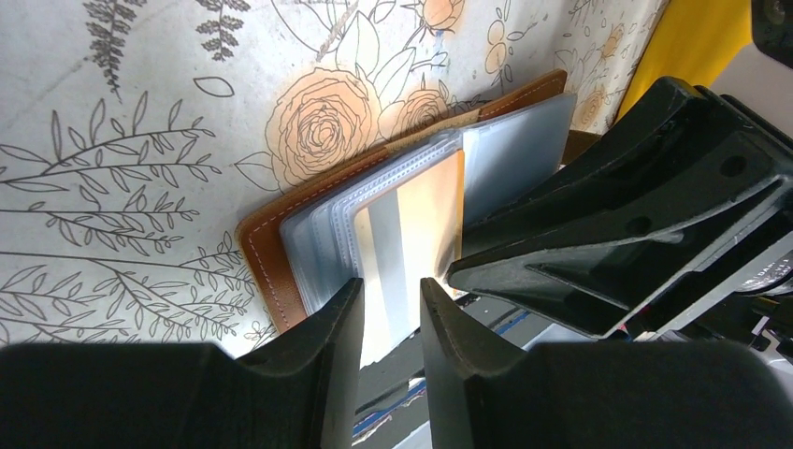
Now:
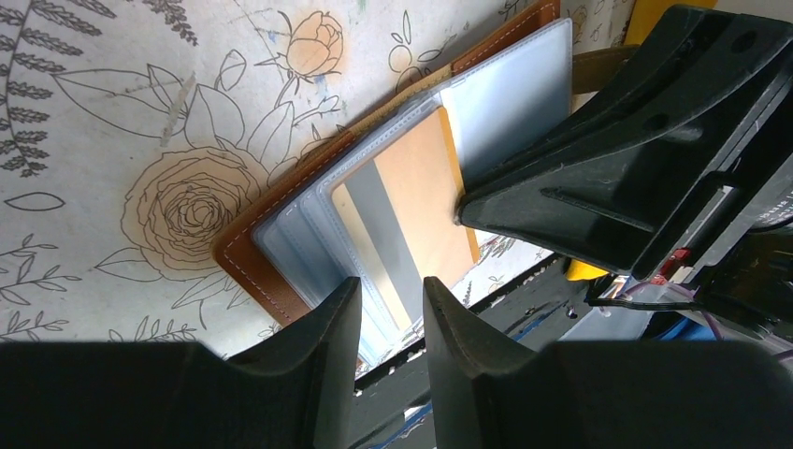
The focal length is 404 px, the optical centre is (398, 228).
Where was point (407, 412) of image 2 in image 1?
[411, 381]
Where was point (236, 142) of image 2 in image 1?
[368, 73]
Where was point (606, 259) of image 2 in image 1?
moved
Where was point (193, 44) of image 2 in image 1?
out of view
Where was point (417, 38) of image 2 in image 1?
[511, 18]
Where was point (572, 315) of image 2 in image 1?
hidden
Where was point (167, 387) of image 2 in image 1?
on the gripper
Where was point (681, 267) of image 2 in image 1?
moved
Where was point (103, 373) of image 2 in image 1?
on the gripper
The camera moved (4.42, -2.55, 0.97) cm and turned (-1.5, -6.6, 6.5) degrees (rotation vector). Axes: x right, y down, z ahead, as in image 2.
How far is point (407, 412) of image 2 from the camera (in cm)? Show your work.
Match in image 1: (411, 381)
Lens distortion: small
With the camera's turn undone = (411, 381) rotated by (1.5, 6.6, -6.5) degrees = (474, 366)
Shift in x = 474 - 407 = 67 px
Pixels from centre = 474 - 398 = 76 px
Depth = (focal length * move right - pixels from centre * move ahead) / shift = (404 * 4.42 - 76 * 0.97) / 67 = (1785.68 - 73.72) / 67 = 1711.96 / 67 = 25.6 cm
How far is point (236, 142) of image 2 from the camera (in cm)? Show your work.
Match in image 1: (368, 73)
Lens distortion: small
With the camera's turn undone = (368, 73) rotated by (1.5, 6.6, -6.5) degrees = (396, 63)
Shift in x = 396 - 236 = 160 px
Pixels from centre = 396 - 398 = -2 px
Depth = (focal length * move right - pixels from centre * move ahead) / shift = (404 * 4.42 - (-2) * 0.97) / 160 = (1785.68 - (-1.94)) / 160 = 1787.62 / 160 = 11.2 cm
